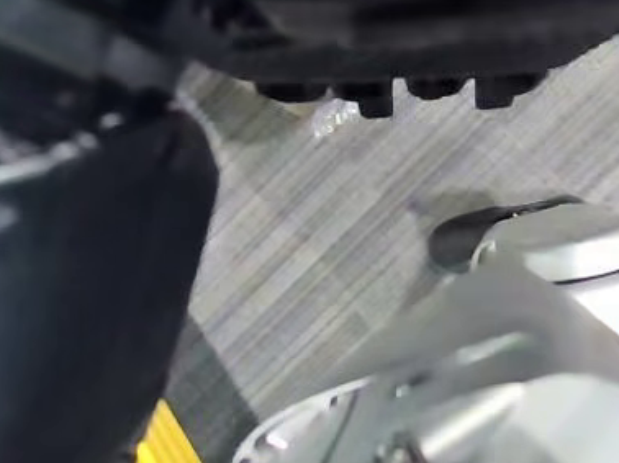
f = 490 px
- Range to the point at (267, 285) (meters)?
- 0.715 metres
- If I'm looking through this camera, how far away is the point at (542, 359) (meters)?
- 0.079 metres
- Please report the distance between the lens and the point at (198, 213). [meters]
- 0.062 metres
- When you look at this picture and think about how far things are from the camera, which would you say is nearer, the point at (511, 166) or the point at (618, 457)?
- The point at (618, 457)
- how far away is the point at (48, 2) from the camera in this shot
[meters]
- 0.047 metres
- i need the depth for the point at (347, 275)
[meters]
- 0.672 metres
